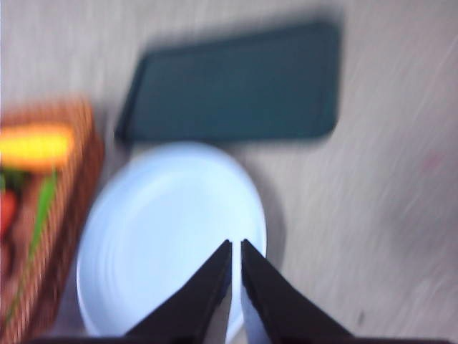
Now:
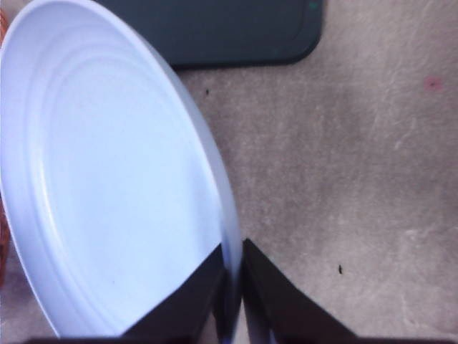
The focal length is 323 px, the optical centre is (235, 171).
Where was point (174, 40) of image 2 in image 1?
[221, 121]
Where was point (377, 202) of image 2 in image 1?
[392, 256]
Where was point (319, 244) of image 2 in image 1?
[342, 294]
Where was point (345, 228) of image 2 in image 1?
[365, 280]
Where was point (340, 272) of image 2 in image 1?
[362, 318]
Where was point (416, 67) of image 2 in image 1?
[418, 146]
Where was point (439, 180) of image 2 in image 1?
[444, 239]
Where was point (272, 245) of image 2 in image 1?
hidden
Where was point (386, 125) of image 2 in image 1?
[396, 191]
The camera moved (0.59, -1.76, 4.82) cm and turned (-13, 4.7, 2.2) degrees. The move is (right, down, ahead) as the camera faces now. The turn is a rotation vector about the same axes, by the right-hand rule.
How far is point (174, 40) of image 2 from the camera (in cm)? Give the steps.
Match in image 1: (221, 121)
Lens distortion: small
Without the rotation = (221, 121) rotated by (13, -4.7, -2.2) degrees = (189, 42)
Disparity in x = 189 − 174 = 15 px
Pixels from centre = 189 − 235 = -46 px
Depth = (focal length × move right − pixels from centre × move ahead) ÷ disparity = (323 × 0.59 − (-46) × 4.82) ÷ 15 = (190.57 − (-221.72)) ÷ 15 = 412.29 ÷ 15 = 27.5 cm
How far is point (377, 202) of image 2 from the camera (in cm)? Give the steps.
Match in image 1: (392, 256)
Lens distortion: small
Without the rotation = (392, 256) rotated by (13, -4.7, -2.2) degrees = (358, 174)
Disparity in y = 174 − 202 = -28 px
Pixels from centre = 174 − 171 = 3 px
Depth = (focal length × move down − pixels from centre × move ahead) ÷ disparity = (323 × (-1.76) − 3 × 4.82) ÷ (-28) = (-568.48 − 14.46) ÷ (-28) = -582.94 ÷ (-28) = 20.8 cm
